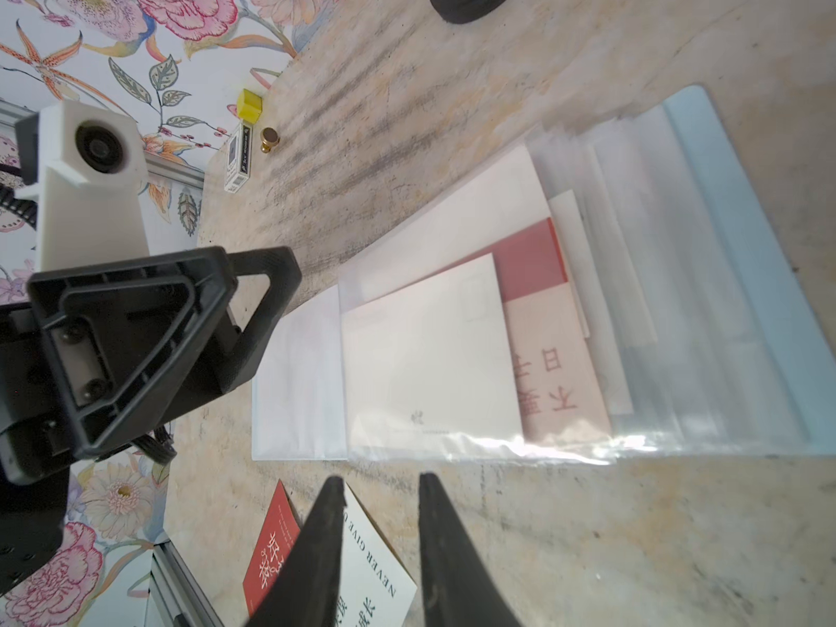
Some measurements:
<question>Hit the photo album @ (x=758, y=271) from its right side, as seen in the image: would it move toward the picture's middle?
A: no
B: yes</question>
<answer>B</answer>
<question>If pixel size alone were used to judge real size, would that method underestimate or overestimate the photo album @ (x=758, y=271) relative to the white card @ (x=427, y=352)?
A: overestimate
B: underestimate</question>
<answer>A</answer>
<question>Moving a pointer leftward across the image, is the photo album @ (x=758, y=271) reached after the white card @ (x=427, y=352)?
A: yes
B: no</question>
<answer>B</answer>
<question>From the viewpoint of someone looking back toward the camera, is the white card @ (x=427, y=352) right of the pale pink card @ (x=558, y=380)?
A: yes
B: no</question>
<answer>A</answer>
